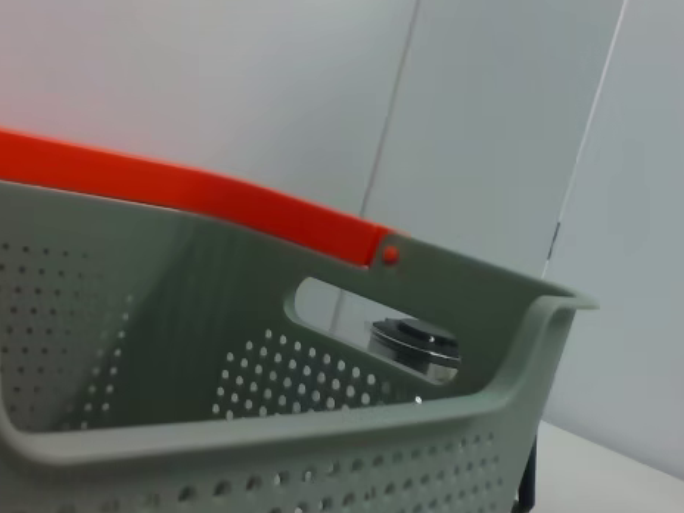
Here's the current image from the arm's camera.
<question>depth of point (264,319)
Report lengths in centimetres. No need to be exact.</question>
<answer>Looks like 49 cm.</answer>
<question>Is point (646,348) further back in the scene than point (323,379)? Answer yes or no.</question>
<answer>Yes</answer>
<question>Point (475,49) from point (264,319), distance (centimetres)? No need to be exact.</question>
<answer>The distance is about 35 cm.</answer>
